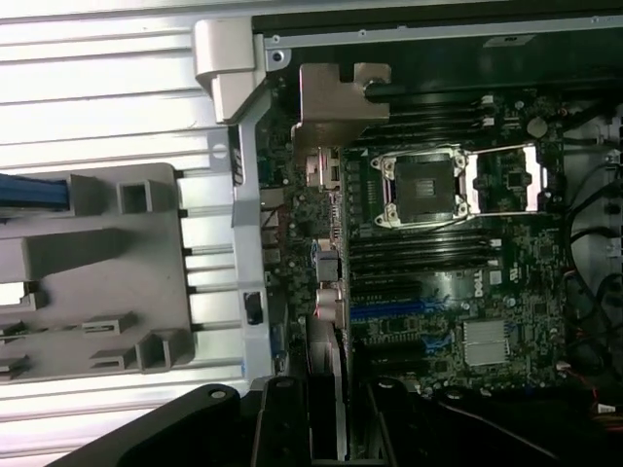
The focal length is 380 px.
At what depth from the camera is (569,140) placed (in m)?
0.38

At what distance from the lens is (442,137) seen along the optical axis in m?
0.37

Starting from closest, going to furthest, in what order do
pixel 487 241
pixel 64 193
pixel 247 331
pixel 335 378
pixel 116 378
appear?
pixel 335 378 → pixel 247 331 → pixel 64 193 → pixel 487 241 → pixel 116 378

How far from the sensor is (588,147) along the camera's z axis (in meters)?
0.39

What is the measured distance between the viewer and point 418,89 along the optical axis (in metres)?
0.36

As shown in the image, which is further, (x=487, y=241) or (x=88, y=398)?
(x=88, y=398)

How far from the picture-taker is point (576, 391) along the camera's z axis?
38.3 cm

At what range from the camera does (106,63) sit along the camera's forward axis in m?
0.38

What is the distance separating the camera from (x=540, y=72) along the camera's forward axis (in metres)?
0.33

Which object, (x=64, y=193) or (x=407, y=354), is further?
(x=407, y=354)

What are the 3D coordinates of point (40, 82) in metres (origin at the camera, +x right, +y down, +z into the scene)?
(-0.270, -0.156, 0.378)

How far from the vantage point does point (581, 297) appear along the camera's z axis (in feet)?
1.27

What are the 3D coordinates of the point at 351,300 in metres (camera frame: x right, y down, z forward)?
(0.041, 0.062, 0.381)

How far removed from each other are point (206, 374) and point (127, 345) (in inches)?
3.40

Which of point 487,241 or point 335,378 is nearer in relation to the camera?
point 335,378

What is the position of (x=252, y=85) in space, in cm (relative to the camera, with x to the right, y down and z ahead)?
(-3.4, -8.9, 22.1)

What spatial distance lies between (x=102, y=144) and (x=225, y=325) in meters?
0.22

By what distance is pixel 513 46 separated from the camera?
0.835 ft

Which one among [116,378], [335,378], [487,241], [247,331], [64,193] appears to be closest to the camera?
[335,378]

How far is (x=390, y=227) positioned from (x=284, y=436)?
12.29 inches

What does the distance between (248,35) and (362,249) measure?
0.724 feet

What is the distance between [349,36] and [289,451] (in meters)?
0.22

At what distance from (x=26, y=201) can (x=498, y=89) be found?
425 mm
